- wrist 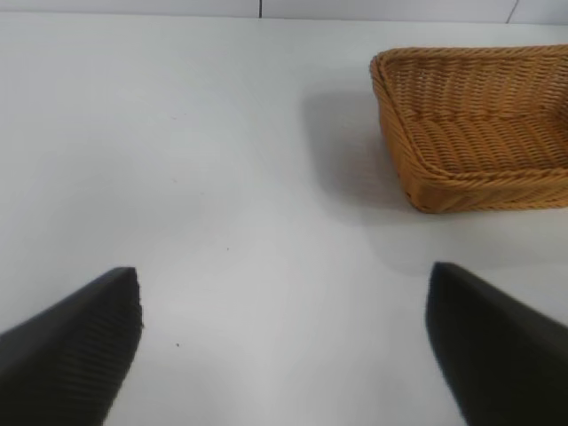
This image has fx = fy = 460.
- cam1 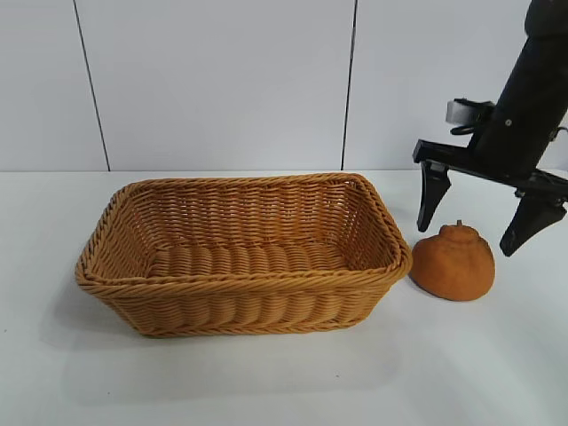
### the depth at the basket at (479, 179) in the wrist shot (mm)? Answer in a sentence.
The basket at (479, 179) in the wrist shot appears at a camera distance of 378 millimeters.

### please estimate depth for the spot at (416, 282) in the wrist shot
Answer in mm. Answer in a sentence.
The range from the camera to the spot at (416, 282) in the wrist shot is 415 millimeters.

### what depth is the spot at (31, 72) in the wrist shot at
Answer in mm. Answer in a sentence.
The spot at (31, 72) in the wrist shot sits 558 millimeters from the camera.

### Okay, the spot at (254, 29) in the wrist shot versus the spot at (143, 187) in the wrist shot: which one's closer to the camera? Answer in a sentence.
Of the spot at (254, 29) in the wrist shot and the spot at (143, 187) in the wrist shot, the camera is closer to the spot at (143, 187) in the wrist shot.

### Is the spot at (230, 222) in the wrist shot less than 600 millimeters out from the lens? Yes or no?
yes

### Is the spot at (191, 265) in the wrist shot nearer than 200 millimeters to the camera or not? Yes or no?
no

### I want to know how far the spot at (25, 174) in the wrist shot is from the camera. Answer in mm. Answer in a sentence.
Looking through the camera, the spot at (25, 174) in the wrist shot is about 458 millimeters away.

